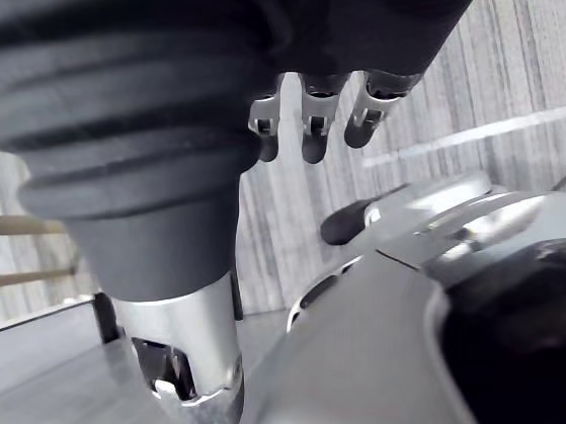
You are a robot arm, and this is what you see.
- Which is closer: the spot at column 60, row 279, the spot at column 278, row 303? Use a full sentence.
- Comparing how far the spot at column 60, row 279 and the spot at column 278, row 303 are from the camera, the nearer is the spot at column 278, row 303.
- what is distance of the spot at column 191, row 277 to the camera
Use a full sentence.
- The camera sees the spot at column 191, row 277 at a depth of 62mm.
- Give me the range from the camera to the spot at column 409, row 368. Use a full sentence.
- In camera coordinates, the spot at column 409, row 368 has a depth of 106mm.
- How far would I have to move to get from the spot at column 517, row 350 to the spot at column 278, row 303 in a straight line? Use a full sentence.
- The vector from the spot at column 517, row 350 to the spot at column 278, row 303 has a length of 559mm.
- How far are the spot at column 556, row 108 and the spot at column 191, row 277 from each other? Use a full sentence.
- The 3D distance between the spot at column 556, row 108 and the spot at column 191, row 277 comes to 645mm.
- Could you figure out which of the spot at column 517, row 350 and the spot at column 556, row 108 is farther away? Use a full sentence.
- Between the spot at column 517, row 350 and the spot at column 556, row 108, the more distant from the lens is the spot at column 556, row 108.
